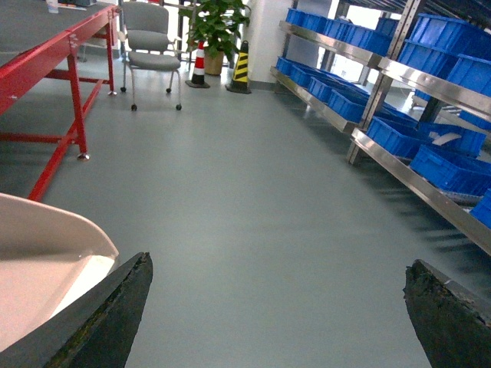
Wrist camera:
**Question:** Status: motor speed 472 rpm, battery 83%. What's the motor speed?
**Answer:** The motor speed is 472 rpm.

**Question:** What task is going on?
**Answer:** No clear task is visible; the gripper is open and isn't holding anything.

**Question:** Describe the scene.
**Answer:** An indoor space with a smooth grey floor has metal shelves of blue bins along the right and a red metal frame on the left. A grey chair and striped safety cones stand towards the back. A pale, open container sits at the lower left, and two dark gripper fingers show at the bottom of the view.

**Question:** How far does the hand have to reach forward to get level with the tray at [45, 261] (m)? Digits only.
**Answer:** 0.096

**Question:** Lateral offset direction of the tray at [45, 261] relative to the TCP: left or right?
**Answer:** left

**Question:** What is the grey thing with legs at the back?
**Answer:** It is a chair.

